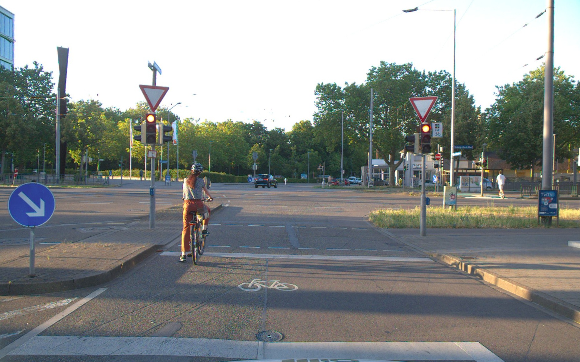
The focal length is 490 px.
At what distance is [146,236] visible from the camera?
12.4 m

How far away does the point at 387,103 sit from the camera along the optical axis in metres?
67.3

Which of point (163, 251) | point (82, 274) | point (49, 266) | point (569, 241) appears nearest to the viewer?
point (82, 274)

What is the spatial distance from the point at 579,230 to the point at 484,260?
841 cm

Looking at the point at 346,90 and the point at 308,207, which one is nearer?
the point at 308,207

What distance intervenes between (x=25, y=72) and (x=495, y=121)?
6893cm

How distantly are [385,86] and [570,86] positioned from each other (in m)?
27.9

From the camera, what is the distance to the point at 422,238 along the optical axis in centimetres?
1377

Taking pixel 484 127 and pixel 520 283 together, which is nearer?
pixel 520 283

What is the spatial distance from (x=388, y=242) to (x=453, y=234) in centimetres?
255

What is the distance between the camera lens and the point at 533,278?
7.40m

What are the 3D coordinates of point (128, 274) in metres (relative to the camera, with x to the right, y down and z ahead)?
(-2.67, 1.49, 7.85)

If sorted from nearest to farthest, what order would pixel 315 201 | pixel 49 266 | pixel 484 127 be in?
pixel 49 266 → pixel 315 201 → pixel 484 127

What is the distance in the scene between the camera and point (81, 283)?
6.67 metres

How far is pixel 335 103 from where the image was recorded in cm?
6142

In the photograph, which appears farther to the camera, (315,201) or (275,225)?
(315,201)

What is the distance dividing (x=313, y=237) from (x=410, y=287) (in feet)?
20.4

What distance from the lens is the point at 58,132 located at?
5950 cm

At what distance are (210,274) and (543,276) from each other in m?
5.29

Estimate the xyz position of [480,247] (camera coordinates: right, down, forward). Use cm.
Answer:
(436, 155, 1147)

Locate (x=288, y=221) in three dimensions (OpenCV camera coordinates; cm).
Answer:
(-20, 147, 1716)

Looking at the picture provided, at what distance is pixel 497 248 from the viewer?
11.1 meters

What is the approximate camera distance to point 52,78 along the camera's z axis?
7159cm
